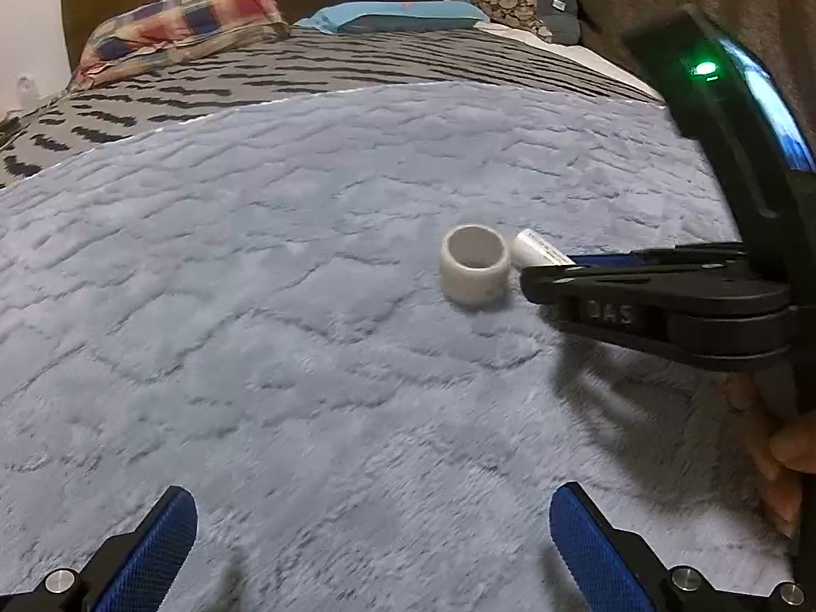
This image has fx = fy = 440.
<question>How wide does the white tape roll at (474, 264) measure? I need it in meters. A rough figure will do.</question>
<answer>0.03 m</answer>
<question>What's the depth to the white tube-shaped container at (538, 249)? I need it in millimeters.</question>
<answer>191 mm</answer>
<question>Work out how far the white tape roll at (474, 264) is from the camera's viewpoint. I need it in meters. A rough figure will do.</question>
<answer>0.20 m</answer>
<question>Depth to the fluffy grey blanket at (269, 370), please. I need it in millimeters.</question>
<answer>180 mm</answer>
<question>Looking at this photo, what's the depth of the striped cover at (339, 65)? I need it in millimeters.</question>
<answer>634 mm</answer>
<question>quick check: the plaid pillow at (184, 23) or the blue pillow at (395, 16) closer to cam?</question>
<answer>the plaid pillow</answer>
